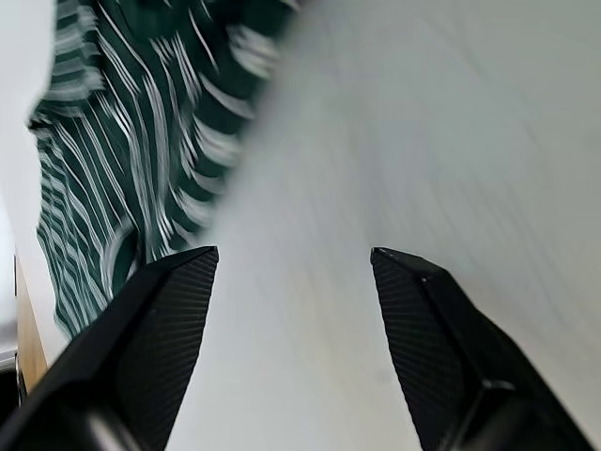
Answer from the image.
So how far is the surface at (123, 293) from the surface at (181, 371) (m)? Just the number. 0.026
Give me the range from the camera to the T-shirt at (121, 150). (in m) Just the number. 0.193
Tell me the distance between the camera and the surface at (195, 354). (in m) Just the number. 0.083
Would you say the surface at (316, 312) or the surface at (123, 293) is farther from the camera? surface at (316, 312)
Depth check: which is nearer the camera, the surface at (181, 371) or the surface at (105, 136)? surface at (181, 371)
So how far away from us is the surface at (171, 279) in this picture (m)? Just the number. 0.067
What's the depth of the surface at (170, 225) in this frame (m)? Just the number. 0.161
